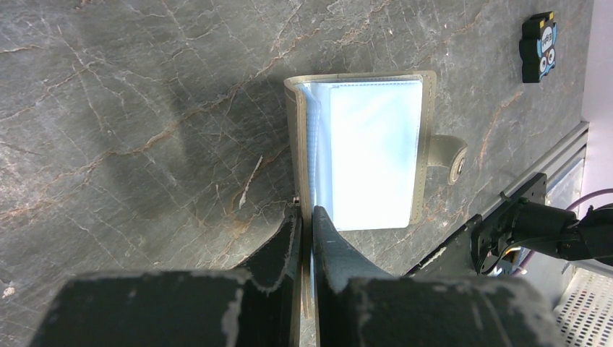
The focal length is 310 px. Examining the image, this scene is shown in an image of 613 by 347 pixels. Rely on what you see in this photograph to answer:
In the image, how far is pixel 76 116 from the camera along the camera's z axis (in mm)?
137

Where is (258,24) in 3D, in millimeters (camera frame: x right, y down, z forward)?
(-30, -85, 176)

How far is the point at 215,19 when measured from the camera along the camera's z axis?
0.162 m

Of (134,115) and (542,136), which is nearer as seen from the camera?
(134,115)

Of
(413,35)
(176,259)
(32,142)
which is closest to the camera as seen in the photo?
(32,142)

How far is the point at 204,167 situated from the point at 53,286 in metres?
0.088

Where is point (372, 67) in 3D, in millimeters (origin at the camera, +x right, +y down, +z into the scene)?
(46, -80, 233)

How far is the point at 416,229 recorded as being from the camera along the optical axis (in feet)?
1.012

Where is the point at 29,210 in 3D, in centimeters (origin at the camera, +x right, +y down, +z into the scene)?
(-12.2, 1.6, 13.3)

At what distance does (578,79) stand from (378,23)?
470 mm

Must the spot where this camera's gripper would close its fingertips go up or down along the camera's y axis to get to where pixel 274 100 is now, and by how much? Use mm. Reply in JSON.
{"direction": "up", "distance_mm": 64}

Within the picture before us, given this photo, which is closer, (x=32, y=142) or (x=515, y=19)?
(x=32, y=142)

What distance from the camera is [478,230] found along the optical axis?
14.96 inches

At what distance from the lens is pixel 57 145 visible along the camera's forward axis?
5.30 inches

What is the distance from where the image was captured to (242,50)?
0.571 ft

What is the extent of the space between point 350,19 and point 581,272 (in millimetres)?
871

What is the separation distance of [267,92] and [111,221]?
0.108 meters

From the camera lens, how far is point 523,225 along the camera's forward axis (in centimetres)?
39.9

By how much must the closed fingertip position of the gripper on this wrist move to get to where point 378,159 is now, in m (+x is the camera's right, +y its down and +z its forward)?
(0.041, -0.027, 0.035)

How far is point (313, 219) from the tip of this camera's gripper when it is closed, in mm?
26

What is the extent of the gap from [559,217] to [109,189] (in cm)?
46.1

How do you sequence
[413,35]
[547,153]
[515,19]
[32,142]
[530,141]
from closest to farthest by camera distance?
1. [32,142]
2. [413,35]
3. [515,19]
4. [530,141]
5. [547,153]

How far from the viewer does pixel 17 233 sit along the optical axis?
13.3 centimetres

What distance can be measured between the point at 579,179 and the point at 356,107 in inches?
25.95

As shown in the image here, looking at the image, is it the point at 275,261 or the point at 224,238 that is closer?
the point at 275,261

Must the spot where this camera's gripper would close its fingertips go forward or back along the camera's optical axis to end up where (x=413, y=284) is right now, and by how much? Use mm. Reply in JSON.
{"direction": "back", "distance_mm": 117}

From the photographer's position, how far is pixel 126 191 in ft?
0.504
